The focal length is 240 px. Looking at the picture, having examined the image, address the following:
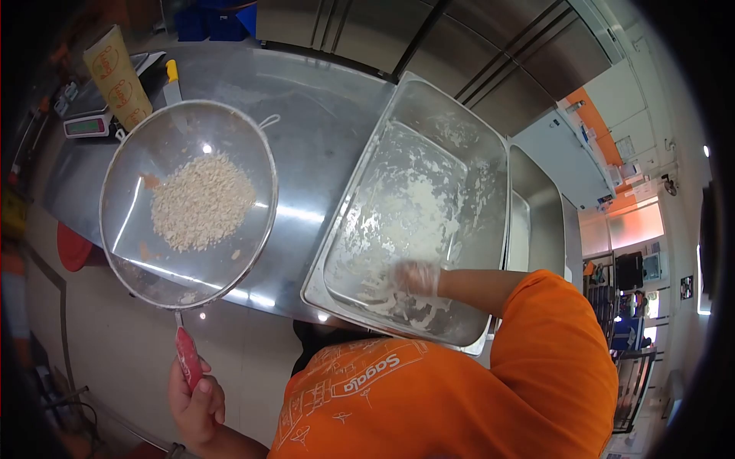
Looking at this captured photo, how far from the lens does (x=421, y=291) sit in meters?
0.40

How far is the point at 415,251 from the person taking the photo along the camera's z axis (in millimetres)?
503

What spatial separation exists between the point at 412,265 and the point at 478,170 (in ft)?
1.18

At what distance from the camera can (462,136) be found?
53.4 centimetres

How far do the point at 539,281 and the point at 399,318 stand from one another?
0.966ft

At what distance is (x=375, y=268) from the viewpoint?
47.2cm

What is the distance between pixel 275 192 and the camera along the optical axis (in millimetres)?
209

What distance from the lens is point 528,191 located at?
0.62 meters

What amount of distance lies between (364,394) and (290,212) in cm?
34.6

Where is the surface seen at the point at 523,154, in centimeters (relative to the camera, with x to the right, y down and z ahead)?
(52.8, -27.5, 58.4)

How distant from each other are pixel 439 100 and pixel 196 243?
569 millimetres

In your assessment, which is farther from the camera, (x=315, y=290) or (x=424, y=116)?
(x=424, y=116)

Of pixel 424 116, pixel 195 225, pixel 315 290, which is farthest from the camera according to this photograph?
pixel 424 116

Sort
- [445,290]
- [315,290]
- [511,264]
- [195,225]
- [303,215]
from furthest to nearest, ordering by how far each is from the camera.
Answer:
[511,264]
[303,215]
[445,290]
[315,290]
[195,225]

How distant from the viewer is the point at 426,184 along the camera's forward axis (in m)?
0.56

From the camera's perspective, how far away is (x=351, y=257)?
461mm

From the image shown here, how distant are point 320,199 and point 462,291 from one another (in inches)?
12.62

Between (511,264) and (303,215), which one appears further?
(511,264)

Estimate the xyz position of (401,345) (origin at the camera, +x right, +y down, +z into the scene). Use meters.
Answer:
(0.052, 0.128, 0.261)

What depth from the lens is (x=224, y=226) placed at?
234 mm

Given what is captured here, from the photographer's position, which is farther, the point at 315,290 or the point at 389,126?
the point at 389,126

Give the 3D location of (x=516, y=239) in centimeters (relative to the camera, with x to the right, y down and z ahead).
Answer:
(53.6, -0.1, 67.2)

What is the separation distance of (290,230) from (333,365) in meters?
0.27
